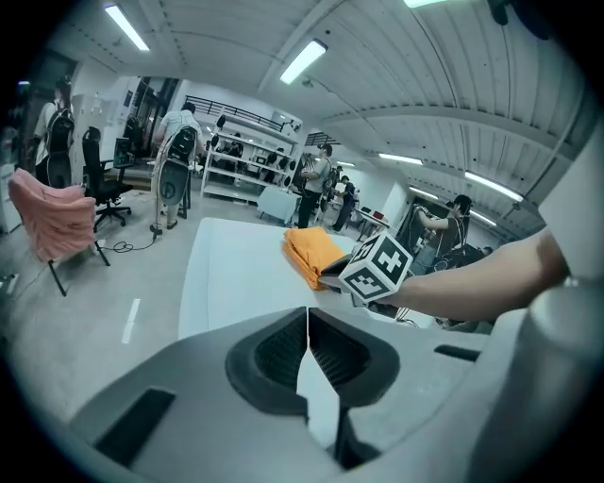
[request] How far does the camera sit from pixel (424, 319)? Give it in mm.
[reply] I'd say 363 mm.
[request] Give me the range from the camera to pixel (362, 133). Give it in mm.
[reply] It's about 3216 mm away.
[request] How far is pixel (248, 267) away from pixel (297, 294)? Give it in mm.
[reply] Close to 134 mm.
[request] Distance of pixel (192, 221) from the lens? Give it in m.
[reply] The depth is 1.770 m.
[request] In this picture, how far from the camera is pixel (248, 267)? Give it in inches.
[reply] 12.9 in or so.
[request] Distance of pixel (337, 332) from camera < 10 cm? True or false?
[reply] True
